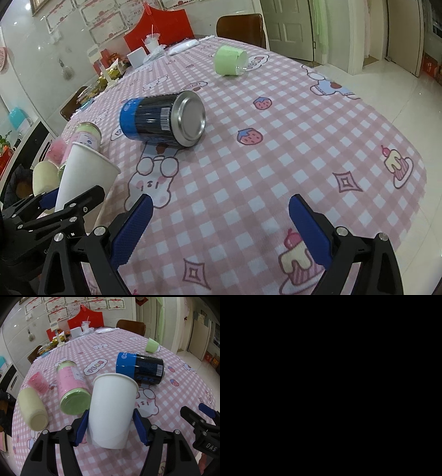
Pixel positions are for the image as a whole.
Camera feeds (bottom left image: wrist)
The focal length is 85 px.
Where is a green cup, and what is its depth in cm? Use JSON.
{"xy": [151, 345], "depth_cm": 26.3}
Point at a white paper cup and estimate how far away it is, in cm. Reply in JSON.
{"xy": [112, 409], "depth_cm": 9.1}
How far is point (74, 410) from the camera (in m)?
0.149
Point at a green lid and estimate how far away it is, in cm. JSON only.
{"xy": [75, 402], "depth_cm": 13.9}
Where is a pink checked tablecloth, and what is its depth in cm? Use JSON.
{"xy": [171, 393], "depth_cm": 17.5}
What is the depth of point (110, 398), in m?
0.094
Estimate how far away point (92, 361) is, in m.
0.294
